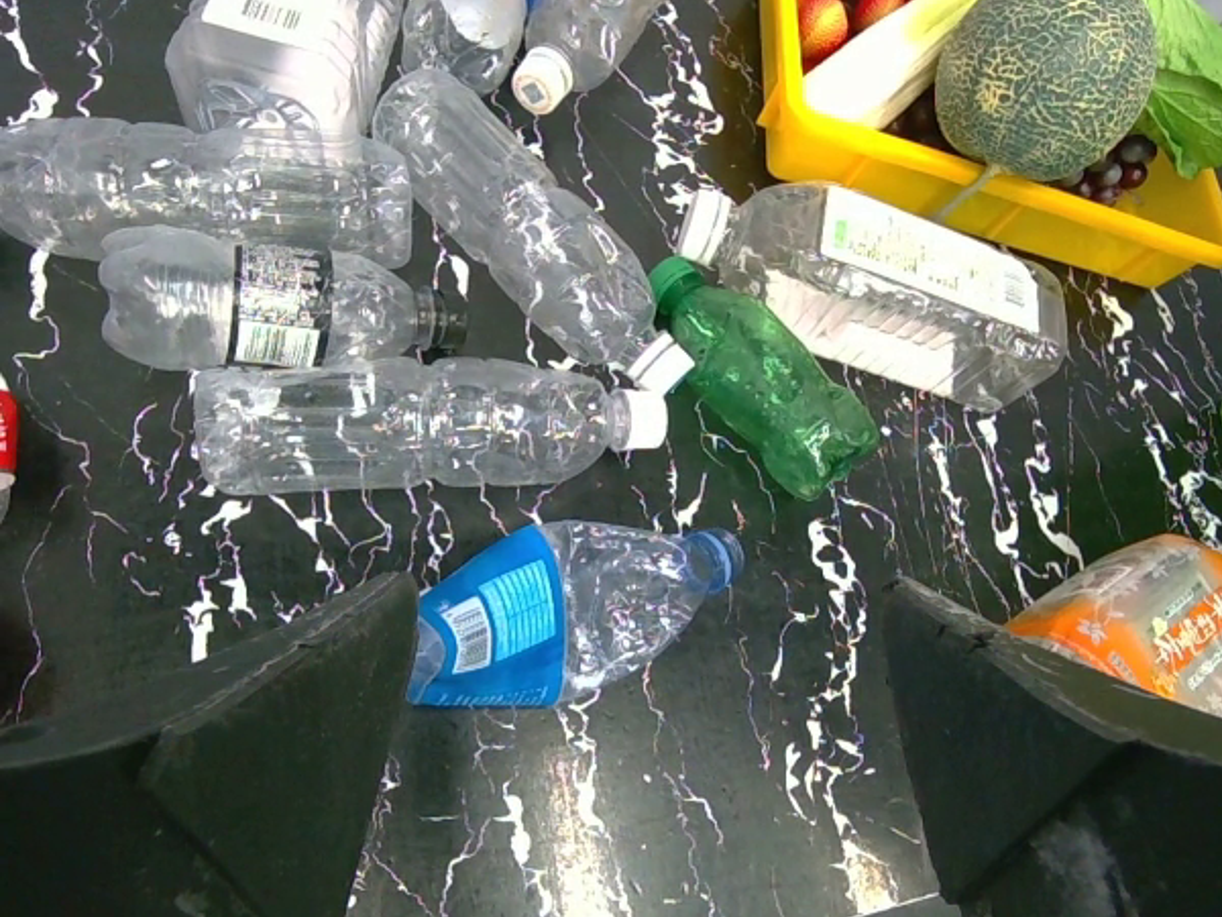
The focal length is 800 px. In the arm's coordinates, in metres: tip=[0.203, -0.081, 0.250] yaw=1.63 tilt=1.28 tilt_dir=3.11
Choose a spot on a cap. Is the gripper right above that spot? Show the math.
Cap: at (544, 78)
Spot straight below the gripper: (490, 728)
Gap right in the image ≈ -0.008 m (as if seen from straight overhead; perspective puts the point's pixel right of the landing spot)
Gap up in the image ≈ 0.360 m
Image right, in the arm's axes = (cos(yaw), sin(yaw)) = (cos(1.63), sin(1.63)) = (-0.059, 0.998)
Image up, in the arm's axes = (-sin(yaw), cos(yaw)) = (-0.998, -0.059)
Move = gap right × image right + gap up × image up = -0.008 × (-0.059, 0.998) + 0.360 × (-0.998, -0.059) = (-0.359, -0.029) m
Goal = tip + move = (0.203, -0.081) + (-0.359, -0.029) = (-0.156, -0.110) m
Length of the move = √((-0.359)² + (-0.029)²) = 0.360 m
Lined up (within 0.02 m)? 0.360 ≥ 0.02, so no
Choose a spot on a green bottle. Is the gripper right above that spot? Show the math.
Green bottle: at (754, 373)
Spot straight below the gripper: (490, 728)
Gap right in the image ≈ 0.116 m
Gap up in the image ≈ 0.181 m
Image right, in the arm's axes = (cos(yaw), sin(yaw)) = (cos(1.63), sin(1.63)) = (-0.059, 0.998)
Image up, in the arm's axes = (-sin(yaw), cos(yaw)) = (-0.998, -0.059)
Move = gap right × image right + gap up × image up = 0.116 × (-0.059, 0.998) + 0.181 × (-0.998, -0.059) = (-0.187, 0.105) m
Goal = tip + move = (0.203, -0.081) + (-0.187, 0.105) = (0.016, 0.024) m
Length of the move = √((-0.187)² + 0.105²) = 0.214 m
Lined up (within 0.02 m)? 0.214 ≥ 0.02, so no
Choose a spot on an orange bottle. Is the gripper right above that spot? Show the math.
Orange bottle: at (1165, 614)
Spot straight below the gripper: (490, 728)
Gap right in the image ≈ 0.331 m
Gap up in the image ≈ 0.063 m
Image right, in the arm's axes = (cos(yaw), sin(yaw)) = (cos(1.63), sin(1.63)) = (-0.059, 0.998)
Image up, in the arm's axes = (-sin(yaw), cos(yaw)) = (-0.998, -0.059)
Move = gap right × image right + gap up × image up = 0.331 × (-0.059, 0.998) + 0.063 × (-0.998, -0.059) = (-0.082, 0.327) m
Goal = tip + move = (0.203, -0.081) + (-0.082, 0.327) = (0.121, 0.246) m
Length of the move = √((-0.082)² + 0.327²) = 0.337 m
Lined up (within 0.02 m)? 0.337 ≥ 0.02, so no
